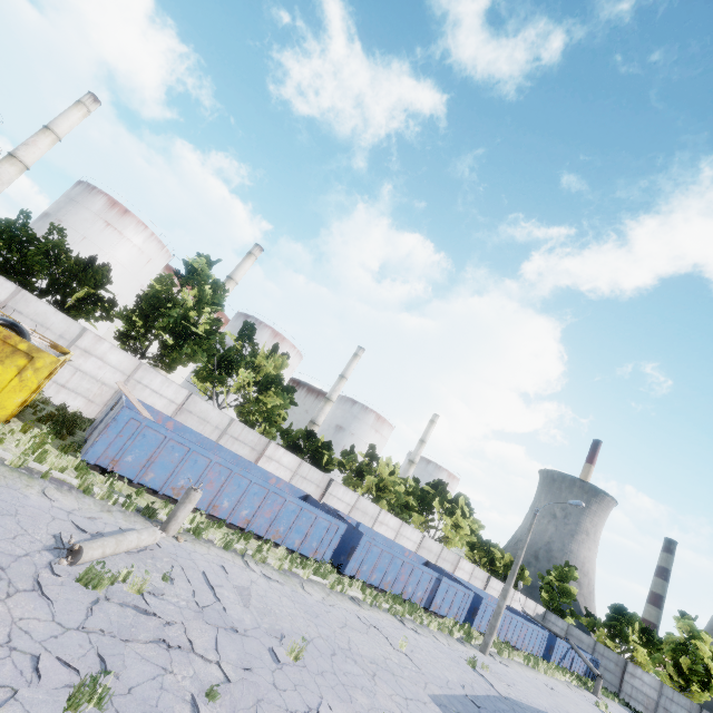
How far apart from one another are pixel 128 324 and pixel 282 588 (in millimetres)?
15806

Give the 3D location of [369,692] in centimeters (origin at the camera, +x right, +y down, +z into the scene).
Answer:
(33, 860, 912)

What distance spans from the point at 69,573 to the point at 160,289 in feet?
60.3

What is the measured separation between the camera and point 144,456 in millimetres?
12914

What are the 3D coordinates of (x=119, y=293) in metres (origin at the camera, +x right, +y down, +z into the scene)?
(-29.53, -7.85, 44.47)

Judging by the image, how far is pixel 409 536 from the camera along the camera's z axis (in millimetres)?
30438

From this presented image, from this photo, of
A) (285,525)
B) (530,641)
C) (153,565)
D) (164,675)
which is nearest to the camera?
(164,675)

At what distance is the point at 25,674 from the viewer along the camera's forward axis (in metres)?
4.56

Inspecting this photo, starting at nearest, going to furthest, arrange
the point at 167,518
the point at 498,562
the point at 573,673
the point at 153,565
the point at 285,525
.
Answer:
1. the point at 153,565
2. the point at 167,518
3. the point at 285,525
4. the point at 573,673
5. the point at 498,562

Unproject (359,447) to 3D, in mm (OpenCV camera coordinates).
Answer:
(500, 16292, 63969)

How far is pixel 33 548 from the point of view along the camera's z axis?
6855 mm

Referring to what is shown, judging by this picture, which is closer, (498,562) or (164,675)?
(164,675)

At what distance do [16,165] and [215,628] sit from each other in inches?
2022

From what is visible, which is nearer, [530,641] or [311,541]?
[311,541]

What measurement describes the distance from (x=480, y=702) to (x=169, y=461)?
14.5 metres

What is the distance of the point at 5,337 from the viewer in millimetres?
10445

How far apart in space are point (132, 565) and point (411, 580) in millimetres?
17869

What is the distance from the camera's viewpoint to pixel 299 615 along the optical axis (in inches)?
432

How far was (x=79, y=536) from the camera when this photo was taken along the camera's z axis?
7910 mm

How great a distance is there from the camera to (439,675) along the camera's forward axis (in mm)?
13164

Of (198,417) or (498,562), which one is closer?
(198,417)

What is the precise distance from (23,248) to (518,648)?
1728 inches

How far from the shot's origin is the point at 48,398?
16703mm
